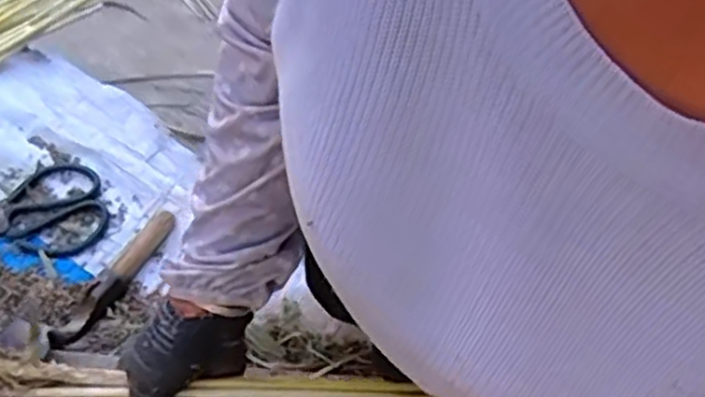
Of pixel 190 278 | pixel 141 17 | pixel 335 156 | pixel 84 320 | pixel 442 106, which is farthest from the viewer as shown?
pixel 141 17

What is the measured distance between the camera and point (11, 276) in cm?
73.1

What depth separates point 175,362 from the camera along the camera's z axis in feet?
1.665

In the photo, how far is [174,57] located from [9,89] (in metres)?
0.841

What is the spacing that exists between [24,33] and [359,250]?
73.9cm

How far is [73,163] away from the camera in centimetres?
80.5

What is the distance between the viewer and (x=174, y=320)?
0.508 meters

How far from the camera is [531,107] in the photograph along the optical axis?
242 mm

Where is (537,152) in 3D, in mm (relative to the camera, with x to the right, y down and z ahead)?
(62, -15, 249)

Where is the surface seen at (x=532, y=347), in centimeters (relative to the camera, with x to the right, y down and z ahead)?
(6.9, 5.7, 28.2)

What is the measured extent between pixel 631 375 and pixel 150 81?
139.9cm

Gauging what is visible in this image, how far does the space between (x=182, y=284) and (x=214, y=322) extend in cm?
3.7

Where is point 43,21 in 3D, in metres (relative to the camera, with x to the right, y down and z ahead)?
(-0.379, -0.217, 0.908)

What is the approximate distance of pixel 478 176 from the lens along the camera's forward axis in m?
0.265

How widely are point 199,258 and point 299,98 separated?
21.3 cm

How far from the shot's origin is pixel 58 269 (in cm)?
74.4

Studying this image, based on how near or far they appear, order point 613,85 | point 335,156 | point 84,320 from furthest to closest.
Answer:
point 84,320, point 335,156, point 613,85

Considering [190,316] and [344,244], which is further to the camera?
[190,316]

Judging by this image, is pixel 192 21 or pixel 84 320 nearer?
pixel 84 320

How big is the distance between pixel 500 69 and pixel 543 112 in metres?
0.020

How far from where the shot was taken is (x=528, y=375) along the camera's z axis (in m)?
0.287

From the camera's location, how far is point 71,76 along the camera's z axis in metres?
0.880

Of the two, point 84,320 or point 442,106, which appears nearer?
point 442,106
